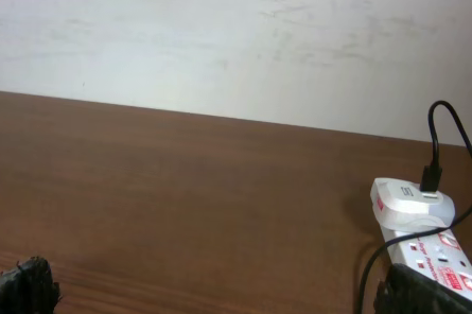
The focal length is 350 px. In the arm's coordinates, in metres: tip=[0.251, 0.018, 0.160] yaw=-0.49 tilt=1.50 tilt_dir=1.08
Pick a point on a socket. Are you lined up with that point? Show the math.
Socket: pixel (447, 264)
Going straight down, the gripper lands: below the image
Offset right in the image ≈ 0.208 m
Offset up in the image ≈ 0.155 m
Image right, in the arm's axes = (cos(yaw), sin(yaw)) = (cos(-0.49), sin(-0.49)) = (0.882, -0.471)
Image up, in the arm's axes = (-sin(yaw), cos(yaw)) = (0.471, 0.882)
Move = offset right × image right + offset up × image up = 0.208 × (0.882, -0.471) + 0.155 × (0.471, 0.882) = (0.256, 0.039) m
Goal = tip + move = (0.251, 0.018) + (0.256, 0.039) = (0.507, 0.057) m
Distance to move = √(0.256² + 0.039²) = 0.259 m
Lined up (within 0.02 m)? 0.259 ≥ 0.02, so no
